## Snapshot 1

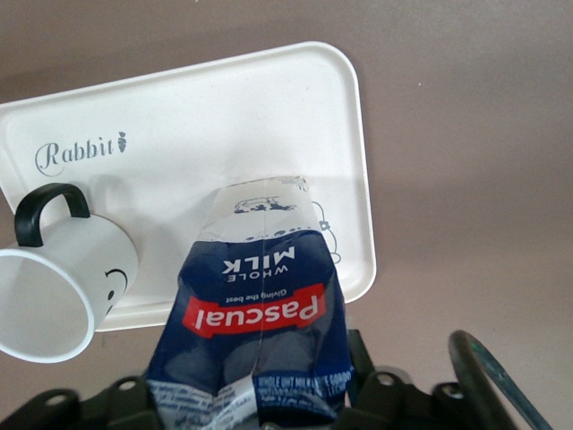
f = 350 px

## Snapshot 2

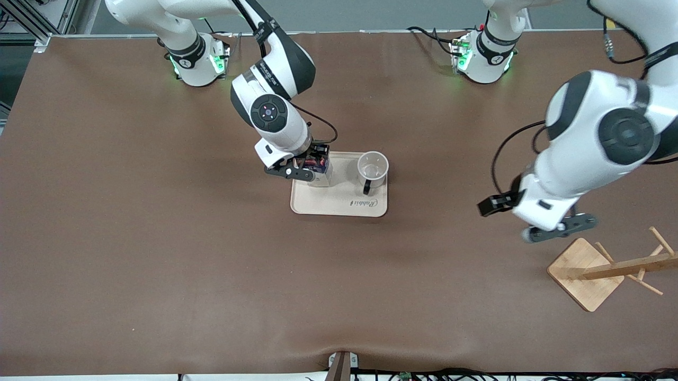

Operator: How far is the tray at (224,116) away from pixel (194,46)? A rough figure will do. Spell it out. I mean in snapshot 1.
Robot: two inches
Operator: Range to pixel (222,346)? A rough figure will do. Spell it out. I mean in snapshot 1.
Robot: five inches
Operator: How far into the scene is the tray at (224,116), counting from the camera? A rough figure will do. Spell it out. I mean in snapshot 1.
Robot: eleven inches
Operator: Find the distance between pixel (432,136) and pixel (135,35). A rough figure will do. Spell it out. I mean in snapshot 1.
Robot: nine inches
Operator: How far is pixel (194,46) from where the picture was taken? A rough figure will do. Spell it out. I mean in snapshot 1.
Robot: ten inches
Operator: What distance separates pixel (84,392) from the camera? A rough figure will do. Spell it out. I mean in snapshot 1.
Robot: sixteen inches
